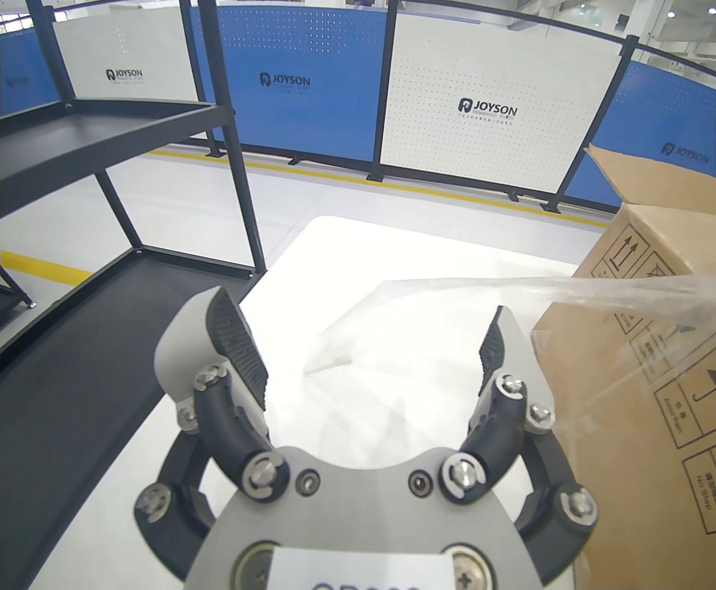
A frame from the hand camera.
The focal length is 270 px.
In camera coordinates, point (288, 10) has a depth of 165.0 centimeters.
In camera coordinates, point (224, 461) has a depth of 6.5 centimeters.
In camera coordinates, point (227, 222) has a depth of 153.8 centimeters.
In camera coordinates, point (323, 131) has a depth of 210.7 centimeters.
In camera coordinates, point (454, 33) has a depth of 157.9 centimeters.
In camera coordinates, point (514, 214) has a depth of 199.0 centimeters.
